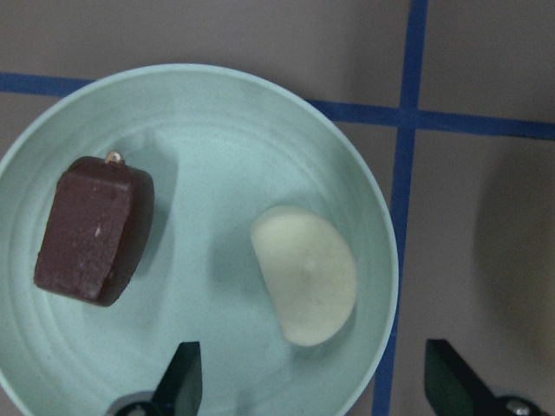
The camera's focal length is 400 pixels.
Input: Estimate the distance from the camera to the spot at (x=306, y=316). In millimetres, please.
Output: 191 millimetres
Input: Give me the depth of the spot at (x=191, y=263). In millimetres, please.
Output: 208 millimetres
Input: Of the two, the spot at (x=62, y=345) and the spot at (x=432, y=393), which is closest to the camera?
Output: The spot at (x=432, y=393)
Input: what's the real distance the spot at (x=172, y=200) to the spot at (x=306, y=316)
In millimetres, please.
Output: 89 millimetres
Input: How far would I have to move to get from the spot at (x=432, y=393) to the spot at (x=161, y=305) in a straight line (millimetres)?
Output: 134 millimetres
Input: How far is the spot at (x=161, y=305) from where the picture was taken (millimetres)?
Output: 208 millimetres
